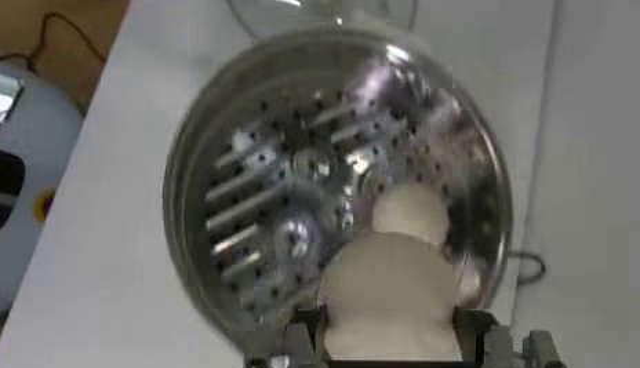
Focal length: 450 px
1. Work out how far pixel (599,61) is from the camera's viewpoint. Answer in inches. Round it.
23
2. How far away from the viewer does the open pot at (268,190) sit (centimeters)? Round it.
43
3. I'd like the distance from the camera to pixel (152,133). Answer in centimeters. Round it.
57
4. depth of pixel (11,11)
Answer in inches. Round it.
54
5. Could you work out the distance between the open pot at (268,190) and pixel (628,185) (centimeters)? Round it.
52
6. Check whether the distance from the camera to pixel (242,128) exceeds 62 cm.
No
